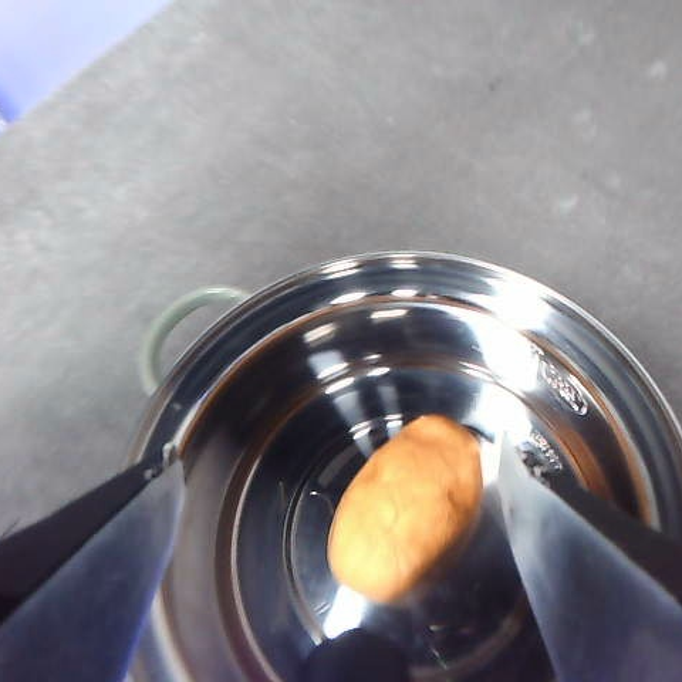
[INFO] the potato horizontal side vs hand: Right
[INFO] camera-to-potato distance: 11.2 inches
